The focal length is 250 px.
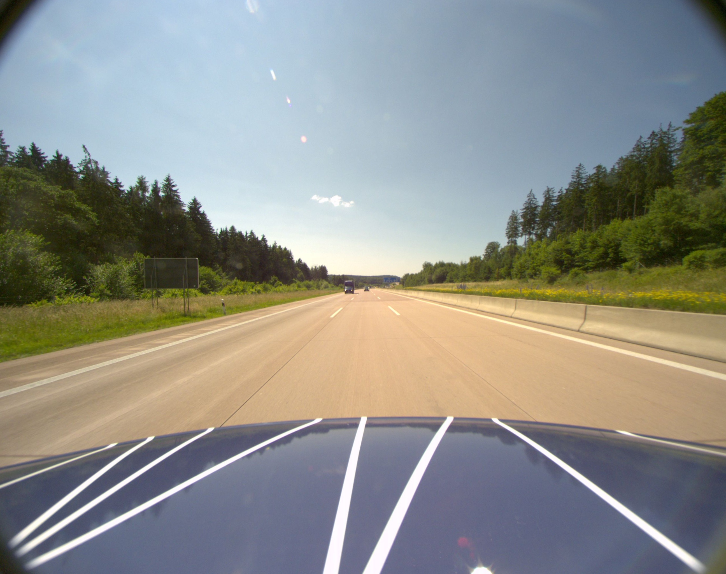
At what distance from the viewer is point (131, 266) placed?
3362 centimetres

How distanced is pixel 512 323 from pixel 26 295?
1408 inches

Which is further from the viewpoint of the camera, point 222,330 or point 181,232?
point 181,232

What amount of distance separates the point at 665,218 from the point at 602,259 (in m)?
9.96

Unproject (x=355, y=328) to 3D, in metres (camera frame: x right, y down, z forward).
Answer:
(-0.35, 1.54, 10.04)

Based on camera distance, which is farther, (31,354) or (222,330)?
(222,330)

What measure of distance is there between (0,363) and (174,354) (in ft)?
14.2

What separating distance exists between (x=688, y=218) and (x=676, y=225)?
5.91ft

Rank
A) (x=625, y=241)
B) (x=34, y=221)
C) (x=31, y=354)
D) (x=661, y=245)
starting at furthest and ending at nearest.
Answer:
(x=625, y=241) → (x=661, y=245) → (x=34, y=221) → (x=31, y=354)

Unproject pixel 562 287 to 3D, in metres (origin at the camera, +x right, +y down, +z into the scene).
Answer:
(30.99, -0.41, 39.96)

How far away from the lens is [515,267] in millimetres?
71431

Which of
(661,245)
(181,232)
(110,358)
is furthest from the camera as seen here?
(181,232)

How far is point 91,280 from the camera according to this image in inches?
1143

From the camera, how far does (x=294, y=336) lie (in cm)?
893

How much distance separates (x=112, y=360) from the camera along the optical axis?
643 cm

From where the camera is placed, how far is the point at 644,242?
34506mm

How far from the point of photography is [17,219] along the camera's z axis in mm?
28554

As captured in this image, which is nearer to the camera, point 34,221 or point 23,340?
point 23,340

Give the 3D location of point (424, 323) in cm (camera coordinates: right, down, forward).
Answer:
(260, 143, 1099)

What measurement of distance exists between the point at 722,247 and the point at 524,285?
22803 millimetres

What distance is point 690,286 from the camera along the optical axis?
23.8m

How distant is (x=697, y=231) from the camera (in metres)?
30.2

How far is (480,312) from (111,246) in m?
51.8
